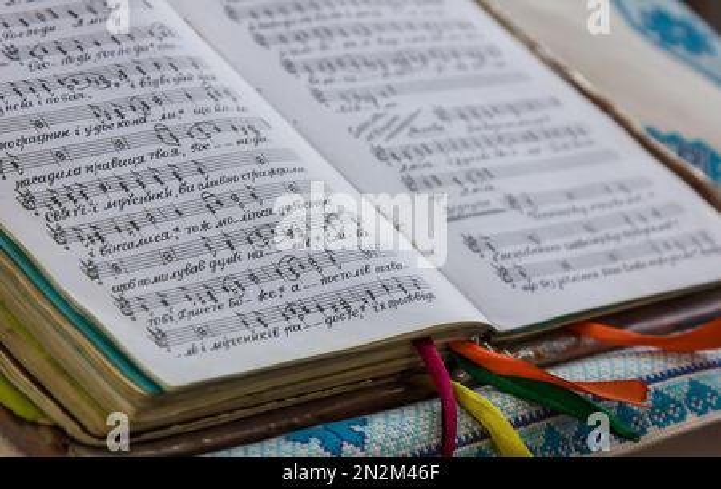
How far should the jaws open to grab the yellow ribbon at x=486, y=419? In centimeters, please. Format: JSON
Answer: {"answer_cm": 1.1}
Can you estimate how wide the green ribbon at x=547, y=396 actually is? In centimeters, please. Format: JSON
Answer: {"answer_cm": 1.1}
Can you measure the yellow ribbon at x=486, y=419 to the orange ribbon at x=539, y=374? In centimeters, please. Format: JSON
Answer: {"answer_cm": 3.5}
